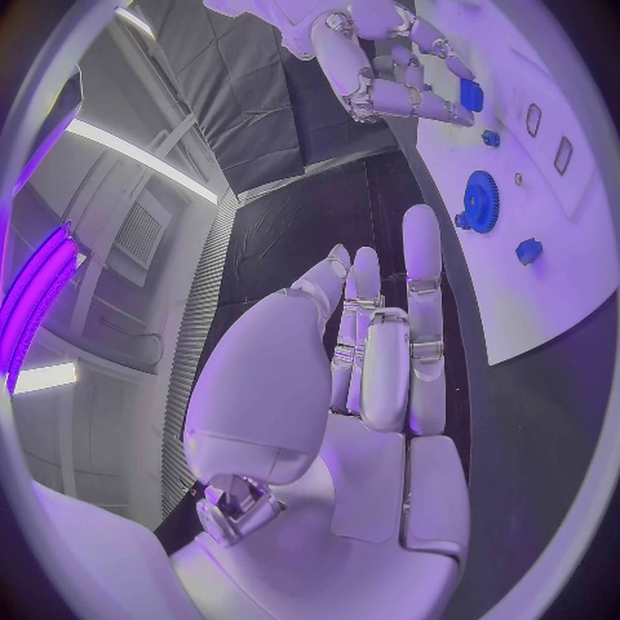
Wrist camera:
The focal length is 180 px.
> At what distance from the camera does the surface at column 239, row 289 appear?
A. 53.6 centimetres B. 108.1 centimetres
B. 108.1 centimetres
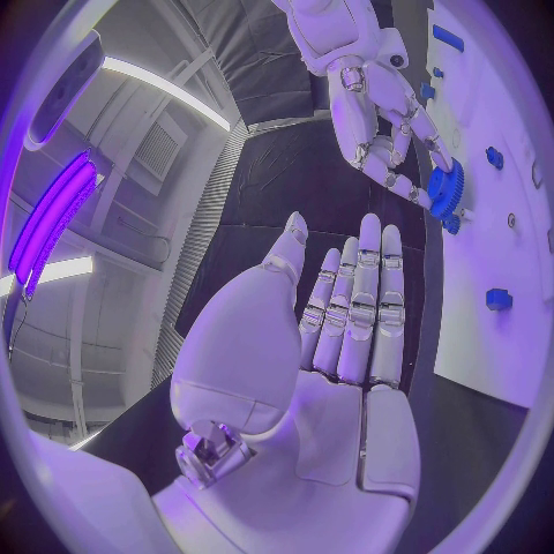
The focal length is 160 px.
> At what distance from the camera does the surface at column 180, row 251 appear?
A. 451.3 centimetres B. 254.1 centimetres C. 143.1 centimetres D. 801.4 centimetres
C. 143.1 centimetres
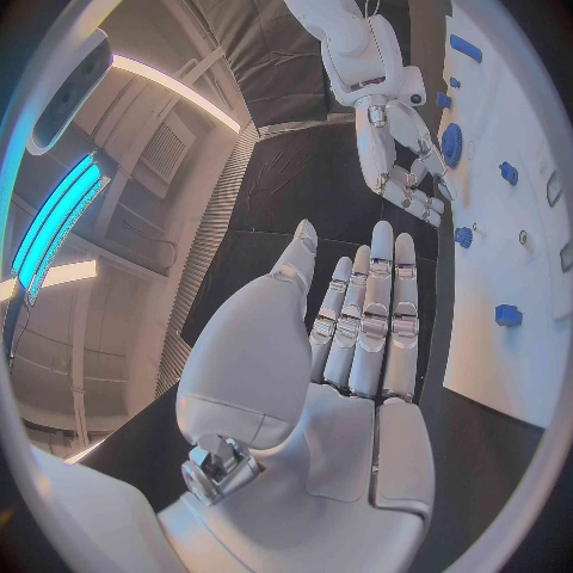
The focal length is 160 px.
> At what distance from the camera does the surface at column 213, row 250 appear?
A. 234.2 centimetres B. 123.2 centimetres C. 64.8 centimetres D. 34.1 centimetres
B. 123.2 centimetres
